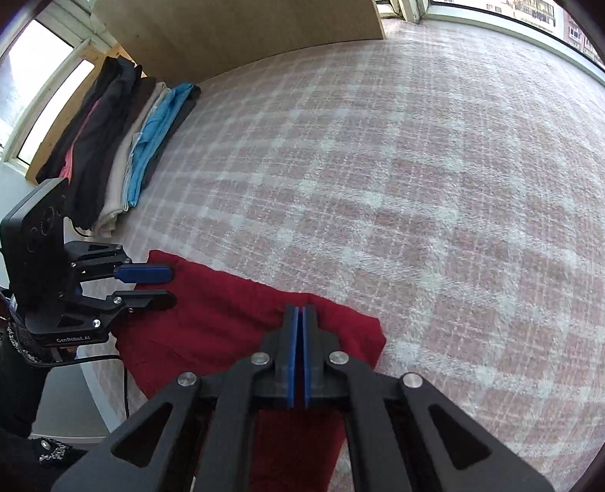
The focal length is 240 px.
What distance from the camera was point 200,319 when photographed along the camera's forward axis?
163mm

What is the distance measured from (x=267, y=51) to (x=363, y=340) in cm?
39.3

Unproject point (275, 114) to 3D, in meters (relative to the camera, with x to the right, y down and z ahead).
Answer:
(-0.029, -0.145, 0.231)

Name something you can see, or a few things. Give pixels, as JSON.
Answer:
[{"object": "wooden headboard", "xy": [244, 28]}]

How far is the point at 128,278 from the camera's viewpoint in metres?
0.18

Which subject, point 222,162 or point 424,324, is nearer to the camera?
point 424,324

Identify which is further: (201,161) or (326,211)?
(201,161)

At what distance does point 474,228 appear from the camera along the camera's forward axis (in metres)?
0.11

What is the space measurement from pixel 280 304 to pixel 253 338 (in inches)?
1.14

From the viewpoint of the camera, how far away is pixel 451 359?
0.09m

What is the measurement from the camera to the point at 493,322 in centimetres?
8.8

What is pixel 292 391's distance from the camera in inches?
2.77

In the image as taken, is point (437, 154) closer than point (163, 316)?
Yes

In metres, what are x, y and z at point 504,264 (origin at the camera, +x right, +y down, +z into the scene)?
(0.110, 0.009, 0.094)

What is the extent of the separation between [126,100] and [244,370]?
0.40m

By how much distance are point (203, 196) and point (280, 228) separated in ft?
0.40

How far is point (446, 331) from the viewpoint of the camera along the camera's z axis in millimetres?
100

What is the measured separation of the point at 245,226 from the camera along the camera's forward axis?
18.9 cm
